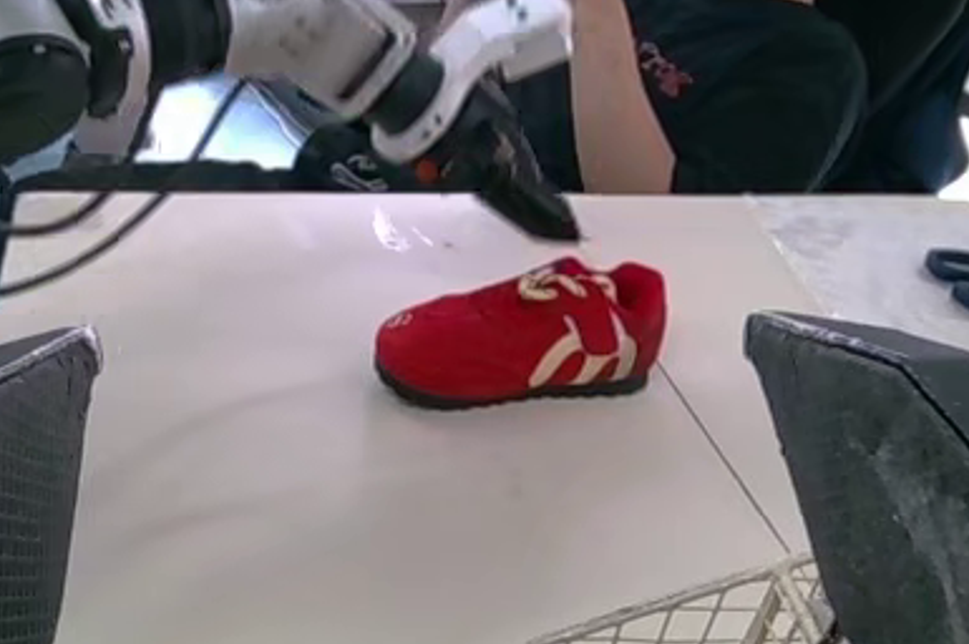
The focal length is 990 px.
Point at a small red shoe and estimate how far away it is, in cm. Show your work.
Position in the image: (570, 328)
Edge pixels: (376, 344), (665, 319)
Size in the image = √((665 − 376)² + (344 − 319)²) = 290 px
Physical size ≈ 16.2 cm
Depth = focal length × physical size / size in the image = 990 × 16.2 / 290 = 55.3 cm
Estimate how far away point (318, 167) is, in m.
1.126
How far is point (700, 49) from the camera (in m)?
1.022
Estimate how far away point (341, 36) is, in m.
0.462
